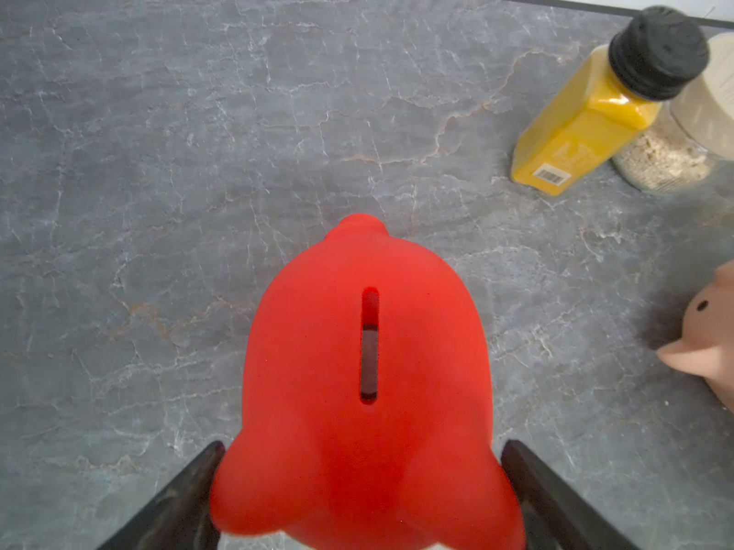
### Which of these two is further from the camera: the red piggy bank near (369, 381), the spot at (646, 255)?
The spot at (646, 255).

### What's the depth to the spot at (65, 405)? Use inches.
I'd estimate 7.0in.

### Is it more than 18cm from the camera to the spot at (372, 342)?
no

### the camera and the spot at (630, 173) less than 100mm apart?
no

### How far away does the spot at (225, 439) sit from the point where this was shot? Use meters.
It's about 0.184m away.

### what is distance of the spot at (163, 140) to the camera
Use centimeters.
Looks like 22.5cm.

